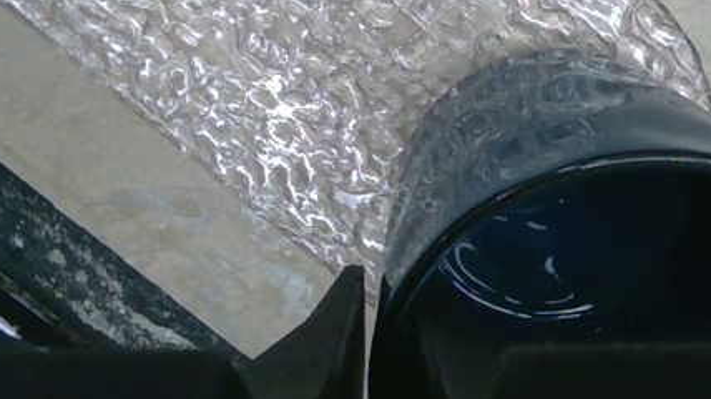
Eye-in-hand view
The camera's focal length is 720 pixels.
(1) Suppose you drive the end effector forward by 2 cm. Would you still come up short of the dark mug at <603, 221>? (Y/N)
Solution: Y
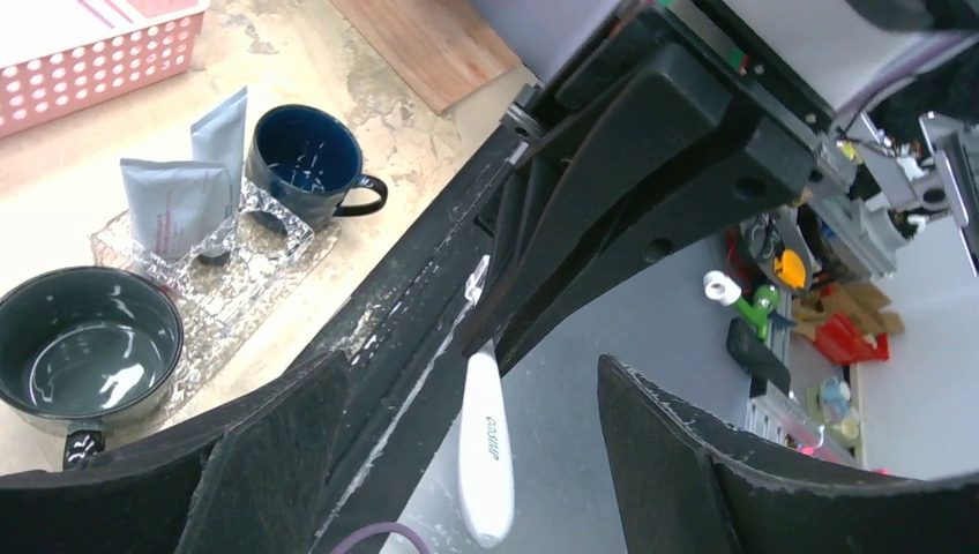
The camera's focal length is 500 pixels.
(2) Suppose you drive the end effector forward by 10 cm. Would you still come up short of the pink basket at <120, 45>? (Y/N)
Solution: Y
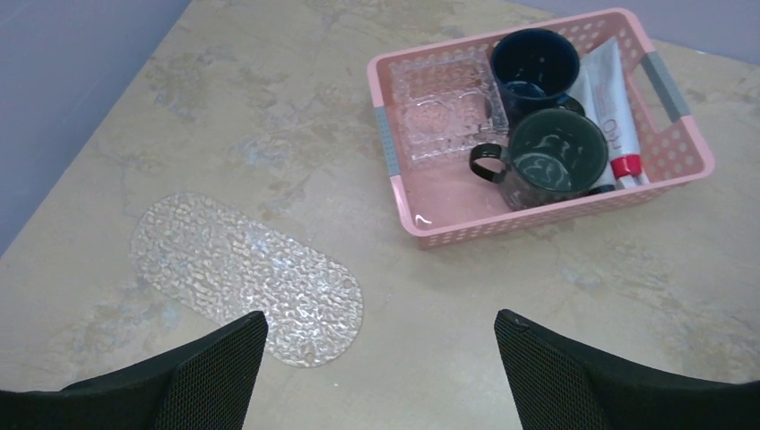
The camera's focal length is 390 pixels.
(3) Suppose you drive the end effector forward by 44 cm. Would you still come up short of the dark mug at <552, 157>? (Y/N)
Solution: N
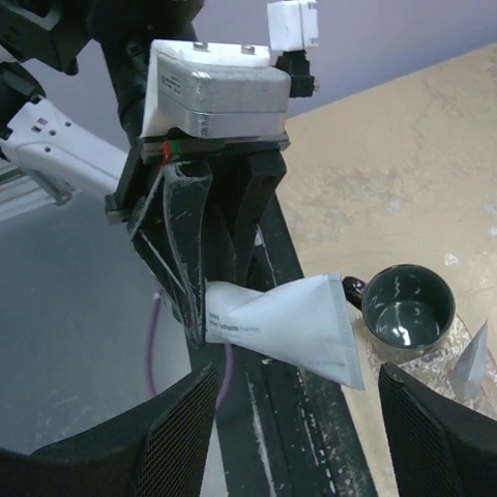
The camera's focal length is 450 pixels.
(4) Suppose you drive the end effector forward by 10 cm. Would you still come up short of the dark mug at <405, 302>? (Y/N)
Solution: Y
